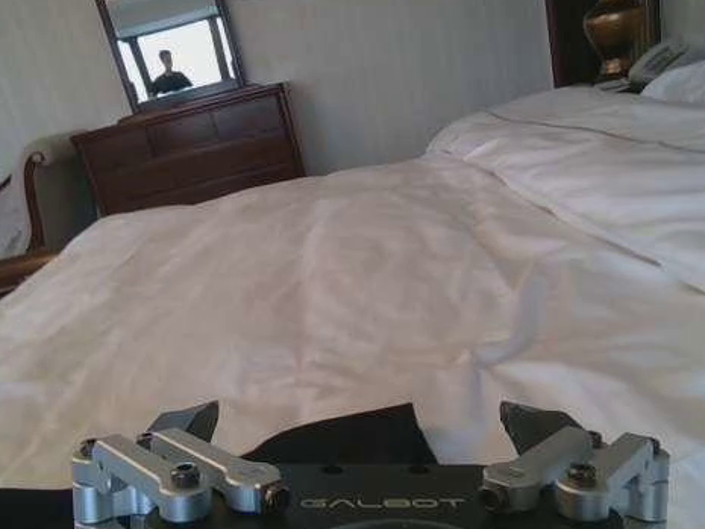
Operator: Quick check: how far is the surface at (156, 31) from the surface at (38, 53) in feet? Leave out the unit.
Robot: 2.4
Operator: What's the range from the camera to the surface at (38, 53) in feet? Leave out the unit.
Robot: 11.2
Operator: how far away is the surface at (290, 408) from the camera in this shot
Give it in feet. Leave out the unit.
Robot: 1.9
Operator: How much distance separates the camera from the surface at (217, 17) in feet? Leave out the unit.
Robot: 11.1
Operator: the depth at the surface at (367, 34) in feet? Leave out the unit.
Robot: 11.4
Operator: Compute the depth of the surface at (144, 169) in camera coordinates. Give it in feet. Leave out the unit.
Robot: 10.4
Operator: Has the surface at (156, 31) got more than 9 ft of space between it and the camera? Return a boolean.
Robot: True
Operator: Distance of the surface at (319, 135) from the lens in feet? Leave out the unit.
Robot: 12.0
